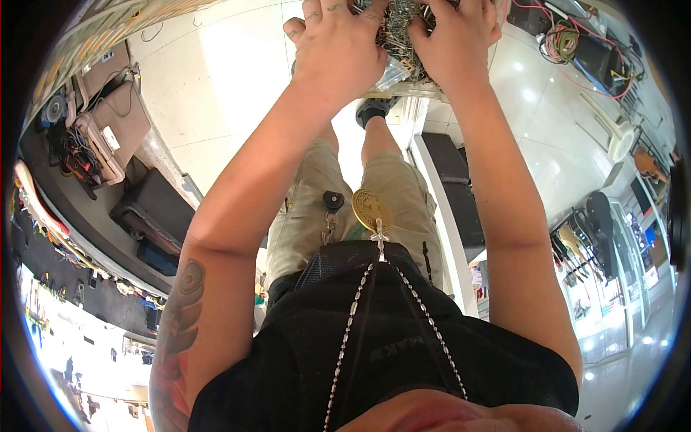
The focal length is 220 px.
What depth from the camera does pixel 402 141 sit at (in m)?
1.030

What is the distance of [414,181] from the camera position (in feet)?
1.847

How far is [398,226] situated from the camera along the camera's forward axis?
0.471 metres

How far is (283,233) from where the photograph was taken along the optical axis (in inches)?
17.65

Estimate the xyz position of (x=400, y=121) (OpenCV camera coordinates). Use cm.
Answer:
(24.4, -44.5, 97.0)

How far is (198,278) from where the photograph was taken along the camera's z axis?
0.609ft

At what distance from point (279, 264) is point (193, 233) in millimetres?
234

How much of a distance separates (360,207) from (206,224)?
180mm

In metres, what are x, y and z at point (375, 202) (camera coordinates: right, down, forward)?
(0.024, -0.011, 0.196)

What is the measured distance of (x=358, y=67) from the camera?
7.63 inches

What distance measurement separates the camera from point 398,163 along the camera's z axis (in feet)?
1.940

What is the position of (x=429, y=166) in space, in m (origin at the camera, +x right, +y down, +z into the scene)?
(0.337, -0.202, 0.867)

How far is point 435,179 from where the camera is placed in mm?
816

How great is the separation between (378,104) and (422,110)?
8.91 inches

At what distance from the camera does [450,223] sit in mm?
695

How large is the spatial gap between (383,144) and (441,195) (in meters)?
0.289
